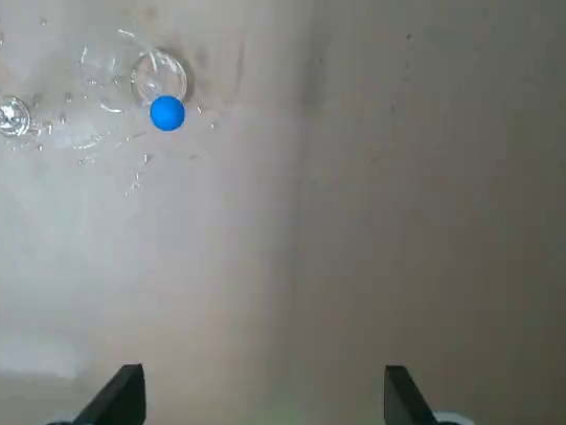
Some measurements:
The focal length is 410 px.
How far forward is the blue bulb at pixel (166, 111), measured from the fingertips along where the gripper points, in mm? 252
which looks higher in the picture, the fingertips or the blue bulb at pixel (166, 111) the blue bulb at pixel (166, 111)
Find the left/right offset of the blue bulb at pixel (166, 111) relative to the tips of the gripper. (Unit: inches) left 4.4
